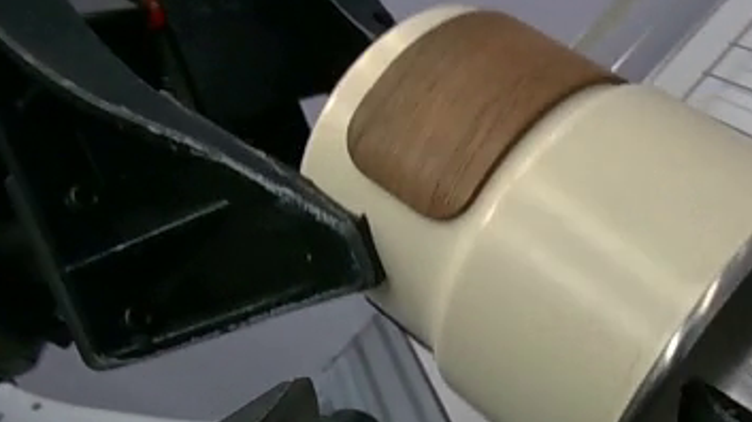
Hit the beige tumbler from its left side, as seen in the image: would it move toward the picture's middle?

no

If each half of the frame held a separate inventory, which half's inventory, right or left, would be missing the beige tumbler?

left

